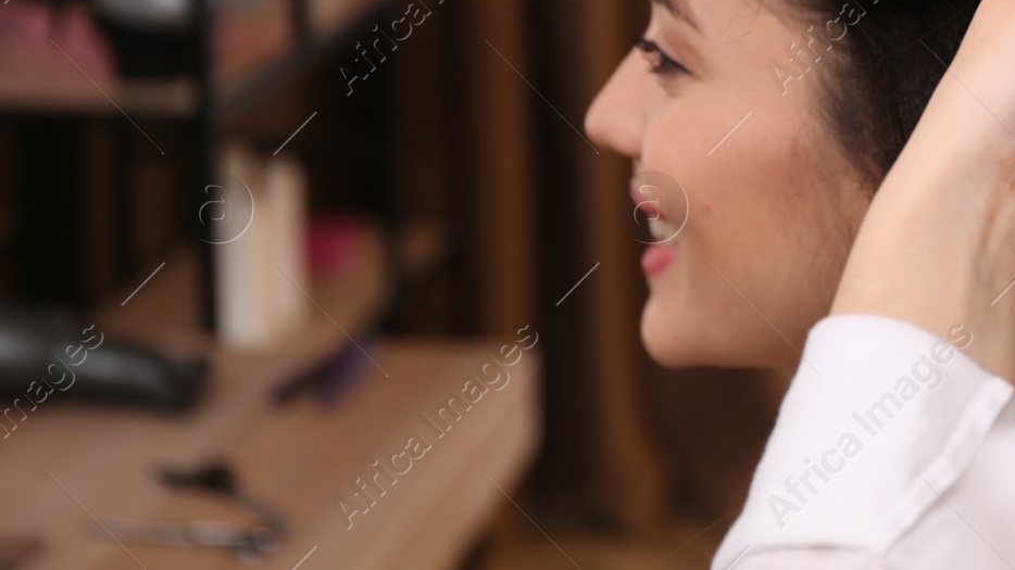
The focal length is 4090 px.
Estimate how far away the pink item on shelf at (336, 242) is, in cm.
224.7
